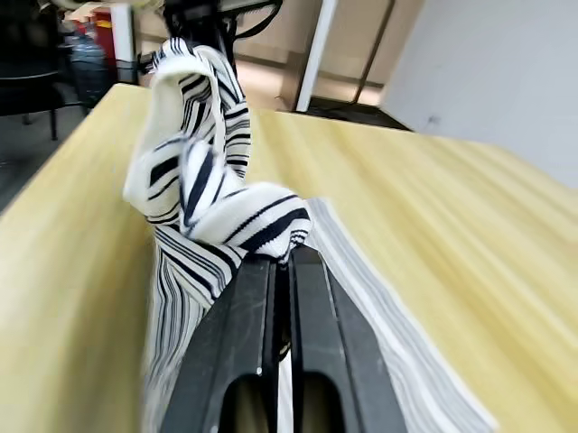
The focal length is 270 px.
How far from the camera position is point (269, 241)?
8.2cm

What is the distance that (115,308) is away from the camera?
22.2 cm

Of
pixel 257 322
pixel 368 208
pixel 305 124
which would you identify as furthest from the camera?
pixel 305 124

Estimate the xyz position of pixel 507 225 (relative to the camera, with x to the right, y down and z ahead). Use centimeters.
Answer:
(38.1, -1.2, 47.6)

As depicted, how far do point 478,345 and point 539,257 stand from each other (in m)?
0.26

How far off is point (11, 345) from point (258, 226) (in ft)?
0.73

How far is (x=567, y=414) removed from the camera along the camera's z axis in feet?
0.75

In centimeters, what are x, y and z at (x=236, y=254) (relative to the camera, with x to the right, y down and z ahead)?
(-1.6, 0.7, 8.6)

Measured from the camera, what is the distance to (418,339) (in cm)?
26.0

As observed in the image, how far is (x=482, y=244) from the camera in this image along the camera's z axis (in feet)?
1.35

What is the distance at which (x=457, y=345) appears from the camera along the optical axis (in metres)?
0.27

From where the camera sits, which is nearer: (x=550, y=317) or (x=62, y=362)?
(x=62, y=362)

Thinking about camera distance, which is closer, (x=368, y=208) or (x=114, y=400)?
(x=114, y=400)

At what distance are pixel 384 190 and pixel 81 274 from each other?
0.44 metres

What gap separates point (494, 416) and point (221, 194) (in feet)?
0.91

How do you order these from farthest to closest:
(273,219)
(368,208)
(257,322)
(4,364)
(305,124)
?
(305,124) > (368,208) > (4,364) > (273,219) > (257,322)

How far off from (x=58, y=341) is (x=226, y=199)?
0.660 ft

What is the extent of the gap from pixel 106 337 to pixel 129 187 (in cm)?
14.1

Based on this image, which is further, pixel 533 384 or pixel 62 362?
pixel 533 384

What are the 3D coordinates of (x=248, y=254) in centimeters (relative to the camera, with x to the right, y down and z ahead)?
(-1.2, 0.7, 8.1)

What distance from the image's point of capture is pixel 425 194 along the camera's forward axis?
1.656ft

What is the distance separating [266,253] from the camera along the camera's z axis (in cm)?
8.1

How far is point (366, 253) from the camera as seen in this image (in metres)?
0.34
